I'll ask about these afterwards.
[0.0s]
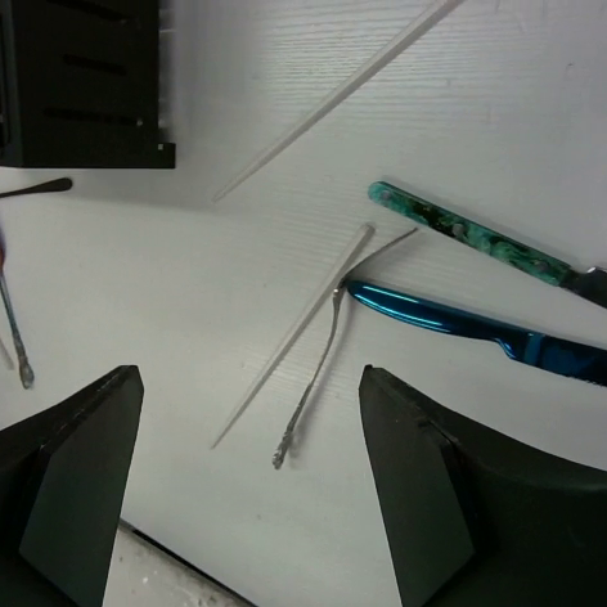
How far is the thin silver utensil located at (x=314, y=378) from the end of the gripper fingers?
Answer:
I'd put it at 21.2 cm.
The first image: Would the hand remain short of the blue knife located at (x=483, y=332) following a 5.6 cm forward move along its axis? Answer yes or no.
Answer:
Yes
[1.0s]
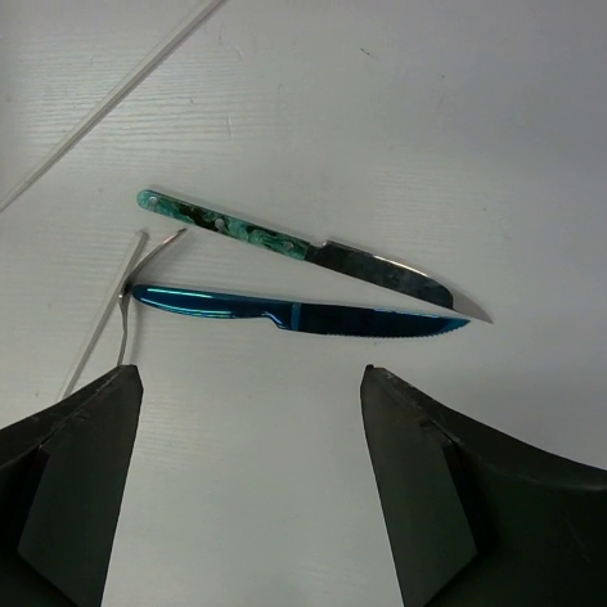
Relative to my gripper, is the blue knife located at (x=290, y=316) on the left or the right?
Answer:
Right, as far as I can tell.
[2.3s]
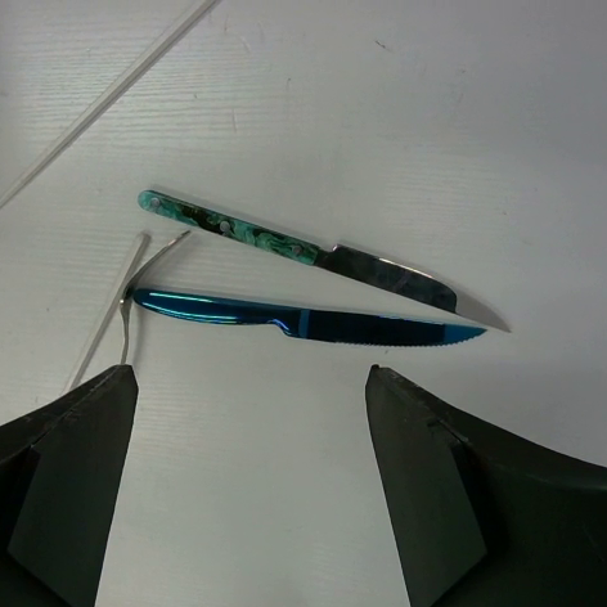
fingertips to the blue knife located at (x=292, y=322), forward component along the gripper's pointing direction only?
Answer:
About 11.8 cm along the axis.
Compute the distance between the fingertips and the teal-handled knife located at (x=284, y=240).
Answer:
Distance is 16.8 cm.
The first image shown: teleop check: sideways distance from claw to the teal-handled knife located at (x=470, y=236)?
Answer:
12.2 cm to the right to line up with the teal-handled knife located at (x=470, y=236).
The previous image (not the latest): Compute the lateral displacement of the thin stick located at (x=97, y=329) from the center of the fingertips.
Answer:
Estimate: 10.6 cm to the left.
